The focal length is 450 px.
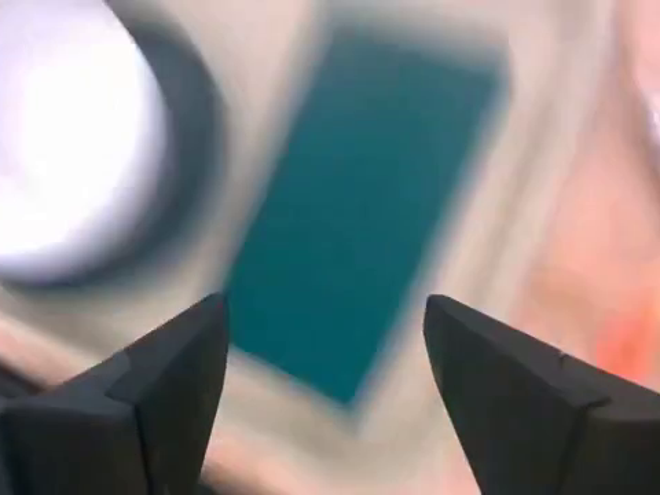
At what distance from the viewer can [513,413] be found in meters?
0.07

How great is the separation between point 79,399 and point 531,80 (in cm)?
29.5

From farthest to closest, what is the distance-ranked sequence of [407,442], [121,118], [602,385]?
[407,442] > [121,118] > [602,385]

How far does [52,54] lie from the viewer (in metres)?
0.22

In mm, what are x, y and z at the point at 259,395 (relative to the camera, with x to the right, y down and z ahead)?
(-44, 90, 269)

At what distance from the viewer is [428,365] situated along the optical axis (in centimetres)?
26.3

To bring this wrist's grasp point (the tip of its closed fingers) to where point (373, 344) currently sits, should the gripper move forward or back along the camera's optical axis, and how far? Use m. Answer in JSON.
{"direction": "forward", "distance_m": 0.159}

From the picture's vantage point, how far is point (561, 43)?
0.28m

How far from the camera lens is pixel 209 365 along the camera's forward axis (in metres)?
0.09

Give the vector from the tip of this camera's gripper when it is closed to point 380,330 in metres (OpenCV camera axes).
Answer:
(0.029, 0.031, 0.160)

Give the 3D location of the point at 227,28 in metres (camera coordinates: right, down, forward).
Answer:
(-0.070, -0.150, 0.296)

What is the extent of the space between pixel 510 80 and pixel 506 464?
0.848ft

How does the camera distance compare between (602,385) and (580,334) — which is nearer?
(602,385)

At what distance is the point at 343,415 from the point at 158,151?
185 millimetres

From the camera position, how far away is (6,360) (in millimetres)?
283

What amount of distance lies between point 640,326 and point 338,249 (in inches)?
6.98

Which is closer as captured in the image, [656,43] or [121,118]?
[121,118]

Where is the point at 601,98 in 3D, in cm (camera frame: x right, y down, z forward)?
(16.3, -9.0, 28.3)

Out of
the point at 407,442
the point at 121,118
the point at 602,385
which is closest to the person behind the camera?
the point at 602,385

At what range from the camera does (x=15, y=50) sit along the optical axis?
0.728 feet

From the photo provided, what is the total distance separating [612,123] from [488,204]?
92 mm

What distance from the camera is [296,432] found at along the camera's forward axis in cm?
26.5

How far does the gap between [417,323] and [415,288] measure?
0.83 inches

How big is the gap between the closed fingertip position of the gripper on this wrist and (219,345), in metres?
0.03

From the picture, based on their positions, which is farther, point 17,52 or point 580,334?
point 580,334

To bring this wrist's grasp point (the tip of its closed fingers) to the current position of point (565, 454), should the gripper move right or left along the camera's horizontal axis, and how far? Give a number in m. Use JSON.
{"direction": "right", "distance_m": 0.032}

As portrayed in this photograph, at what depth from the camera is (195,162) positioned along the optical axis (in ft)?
0.94
